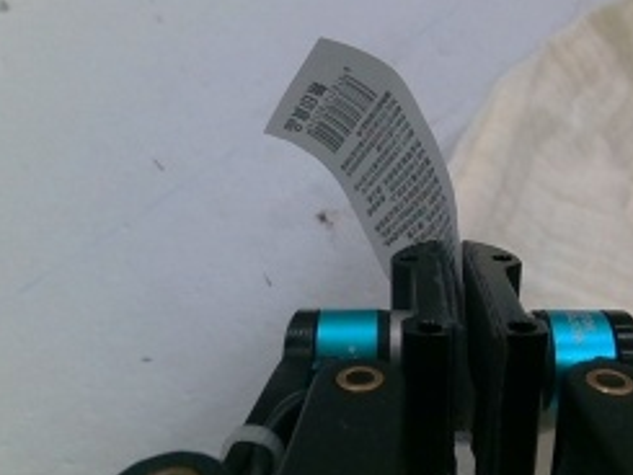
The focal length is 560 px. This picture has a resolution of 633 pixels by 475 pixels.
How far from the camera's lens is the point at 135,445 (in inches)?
5.64

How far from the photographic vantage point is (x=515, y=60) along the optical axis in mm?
212

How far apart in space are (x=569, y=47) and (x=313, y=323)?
0.619 ft

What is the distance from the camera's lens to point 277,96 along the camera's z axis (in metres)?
0.204

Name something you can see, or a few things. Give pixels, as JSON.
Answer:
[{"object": "white printed care label", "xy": [378, 158]}]

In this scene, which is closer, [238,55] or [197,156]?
[197,156]

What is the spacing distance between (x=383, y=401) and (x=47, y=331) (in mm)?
124

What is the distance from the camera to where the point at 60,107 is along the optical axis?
0.668ft

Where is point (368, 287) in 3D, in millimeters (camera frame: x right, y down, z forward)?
(15, 15, 163)

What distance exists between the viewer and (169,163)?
189 mm

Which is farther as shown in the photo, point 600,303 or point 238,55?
point 238,55

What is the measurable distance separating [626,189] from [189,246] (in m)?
0.143

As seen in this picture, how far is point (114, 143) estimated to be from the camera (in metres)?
0.194

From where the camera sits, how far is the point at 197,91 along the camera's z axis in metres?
0.206

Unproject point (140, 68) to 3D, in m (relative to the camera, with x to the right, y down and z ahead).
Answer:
(-0.061, -0.060, 0.213)

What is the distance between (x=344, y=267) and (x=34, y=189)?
0.322 feet

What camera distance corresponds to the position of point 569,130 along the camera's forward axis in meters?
0.193
